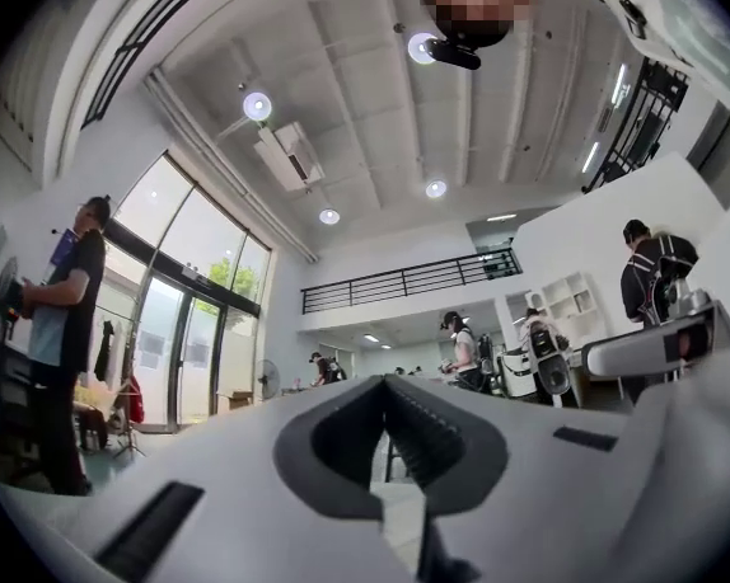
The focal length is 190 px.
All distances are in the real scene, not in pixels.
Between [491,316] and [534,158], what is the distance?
5.165 m

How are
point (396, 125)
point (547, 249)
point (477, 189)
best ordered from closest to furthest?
point (547, 249) → point (396, 125) → point (477, 189)

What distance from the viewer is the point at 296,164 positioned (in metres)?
3.108

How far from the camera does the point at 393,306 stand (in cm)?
448.3

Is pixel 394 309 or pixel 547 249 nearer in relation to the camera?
pixel 547 249

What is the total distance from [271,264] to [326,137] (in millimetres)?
3441

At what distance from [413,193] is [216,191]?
203.72 inches

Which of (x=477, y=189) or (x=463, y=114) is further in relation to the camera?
(x=477, y=189)

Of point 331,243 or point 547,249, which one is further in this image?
point 331,243

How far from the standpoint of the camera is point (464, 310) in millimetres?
4332

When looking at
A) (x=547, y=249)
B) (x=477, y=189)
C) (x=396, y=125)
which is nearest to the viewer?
(x=547, y=249)

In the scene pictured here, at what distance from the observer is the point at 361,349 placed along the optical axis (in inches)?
323.60

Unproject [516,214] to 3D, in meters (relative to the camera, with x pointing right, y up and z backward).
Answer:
(4.573, 2.338, -4.538)

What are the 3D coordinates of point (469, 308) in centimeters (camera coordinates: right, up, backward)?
(247.4, -41.1, -415.8)

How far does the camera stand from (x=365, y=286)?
5.148 metres

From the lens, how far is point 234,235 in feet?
12.947

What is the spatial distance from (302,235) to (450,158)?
16.409 feet

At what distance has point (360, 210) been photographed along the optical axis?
578.8 centimetres

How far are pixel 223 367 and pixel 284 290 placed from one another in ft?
7.892

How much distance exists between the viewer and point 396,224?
217.18 inches

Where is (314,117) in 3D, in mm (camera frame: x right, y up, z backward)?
(-1187, 3818, -3283)

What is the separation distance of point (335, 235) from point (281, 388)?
4.668m

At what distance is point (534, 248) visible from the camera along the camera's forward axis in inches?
121.54
